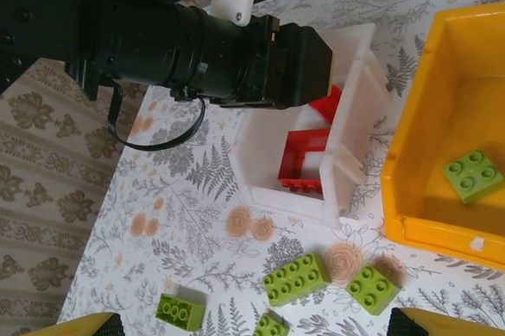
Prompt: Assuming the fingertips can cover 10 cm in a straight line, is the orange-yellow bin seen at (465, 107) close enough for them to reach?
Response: no

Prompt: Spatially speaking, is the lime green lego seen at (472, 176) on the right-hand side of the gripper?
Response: yes

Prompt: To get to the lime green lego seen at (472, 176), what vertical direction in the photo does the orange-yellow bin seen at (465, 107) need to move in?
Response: down

